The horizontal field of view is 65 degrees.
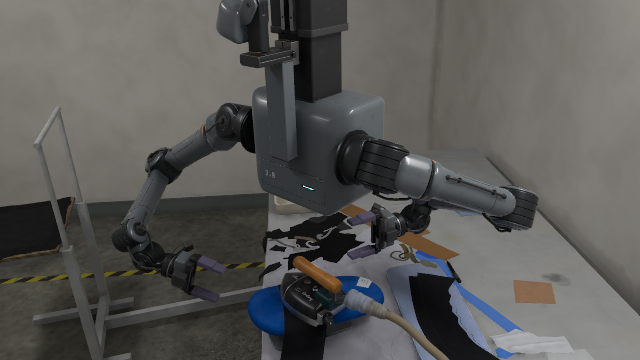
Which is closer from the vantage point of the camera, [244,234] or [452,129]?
[452,129]

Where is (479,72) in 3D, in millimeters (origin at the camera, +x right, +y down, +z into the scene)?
(840, -566, 2664)

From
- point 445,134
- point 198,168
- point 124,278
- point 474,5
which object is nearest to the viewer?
point 474,5

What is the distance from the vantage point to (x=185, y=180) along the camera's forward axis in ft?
11.889

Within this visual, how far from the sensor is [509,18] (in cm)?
228.0

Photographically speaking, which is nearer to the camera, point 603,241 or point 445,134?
point 603,241

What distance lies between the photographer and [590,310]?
144.4 centimetres

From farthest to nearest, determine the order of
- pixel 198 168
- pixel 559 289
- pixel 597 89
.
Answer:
1. pixel 198 168
2. pixel 597 89
3. pixel 559 289

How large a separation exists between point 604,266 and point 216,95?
251.0 centimetres

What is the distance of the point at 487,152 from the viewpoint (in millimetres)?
2616

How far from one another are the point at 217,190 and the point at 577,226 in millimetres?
2496

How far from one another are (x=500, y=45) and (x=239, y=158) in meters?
1.920

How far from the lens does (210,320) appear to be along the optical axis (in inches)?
103.90

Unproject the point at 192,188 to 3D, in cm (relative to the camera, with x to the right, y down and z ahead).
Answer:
(-92.1, 6.1, 365.4)

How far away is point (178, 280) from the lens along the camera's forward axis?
135.9 centimetres

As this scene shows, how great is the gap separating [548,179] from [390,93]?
162.7cm

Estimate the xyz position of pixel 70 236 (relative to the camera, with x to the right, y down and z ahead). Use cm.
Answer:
(-170.1, 38.5, 344.9)

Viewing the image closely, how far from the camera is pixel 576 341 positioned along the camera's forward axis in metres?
1.335

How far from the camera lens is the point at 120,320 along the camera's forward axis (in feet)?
8.275

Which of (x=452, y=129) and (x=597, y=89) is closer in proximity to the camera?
(x=597, y=89)

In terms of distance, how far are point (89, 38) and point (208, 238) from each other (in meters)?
1.471

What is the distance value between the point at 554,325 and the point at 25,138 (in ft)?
11.086

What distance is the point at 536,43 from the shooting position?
2.050 meters
